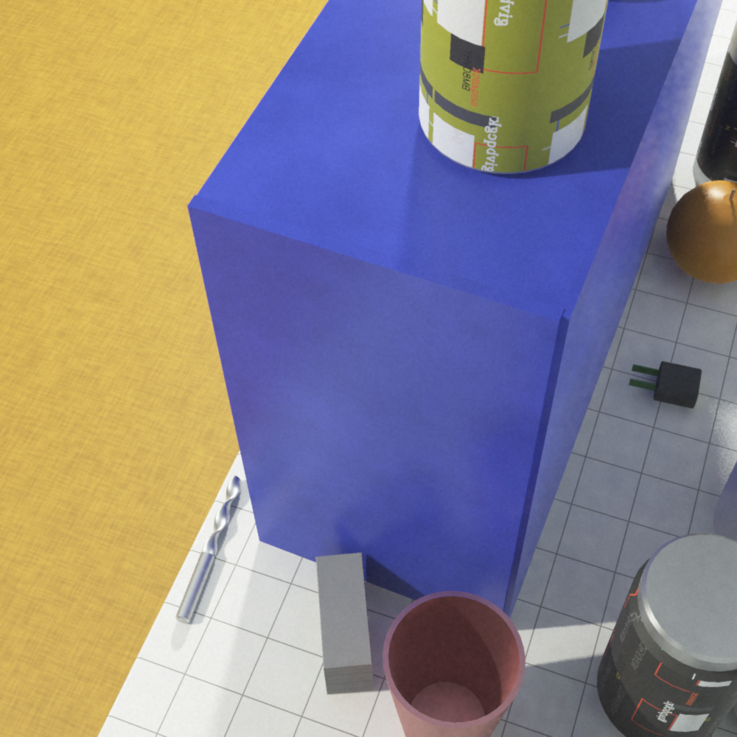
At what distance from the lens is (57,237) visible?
183.8cm

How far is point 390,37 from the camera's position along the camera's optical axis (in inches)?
21.71

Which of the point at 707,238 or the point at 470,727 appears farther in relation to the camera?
the point at 707,238

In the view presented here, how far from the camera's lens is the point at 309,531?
2.327 feet

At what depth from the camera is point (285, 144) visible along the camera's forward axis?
0.512 m

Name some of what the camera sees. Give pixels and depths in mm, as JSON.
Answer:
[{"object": "cup", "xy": [452, 665], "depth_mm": 677}]

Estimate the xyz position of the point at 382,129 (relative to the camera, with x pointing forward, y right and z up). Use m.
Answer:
(0.516, 0.006, 0.107)

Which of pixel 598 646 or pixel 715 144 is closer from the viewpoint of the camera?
pixel 598 646

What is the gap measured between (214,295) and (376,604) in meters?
0.273

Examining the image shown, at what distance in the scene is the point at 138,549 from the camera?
152.4 cm

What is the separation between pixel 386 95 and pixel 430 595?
263 millimetres

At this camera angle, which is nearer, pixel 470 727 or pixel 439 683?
pixel 470 727

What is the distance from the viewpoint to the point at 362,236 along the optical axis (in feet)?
1.576

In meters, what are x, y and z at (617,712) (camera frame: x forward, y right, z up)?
(0.659, 0.142, -0.196)

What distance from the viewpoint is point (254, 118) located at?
1.712 feet

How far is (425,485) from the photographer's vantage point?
60.3 cm

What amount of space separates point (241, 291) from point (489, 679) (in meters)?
0.280

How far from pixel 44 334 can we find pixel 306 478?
46.11 inches
